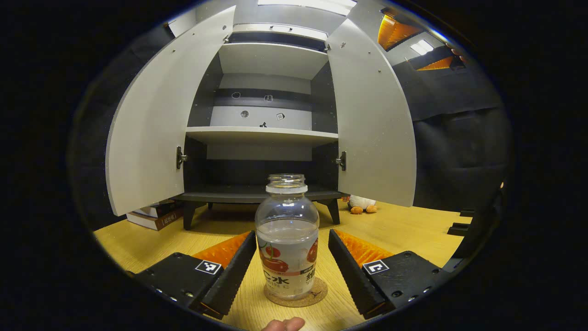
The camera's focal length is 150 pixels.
<question>How far from the camera would you say the bottle located at 287,234 is (millimetres)?</question>
<answer>108 millimetres</answer>
<question>What's the distance to the surface at 244,272 from the camera position (millimetres)?</question>
<answer>92 millimetres</answer>
<question>So how far away from us is the surface at 189,184 in this picture (millimetres)?</question>
<answer>349 millimetres</answer>
<question>What depth would a depth sensor at the camera report for the surface at 234,171 (millimetres)?</question>
<answer>605 millimetres</answer>
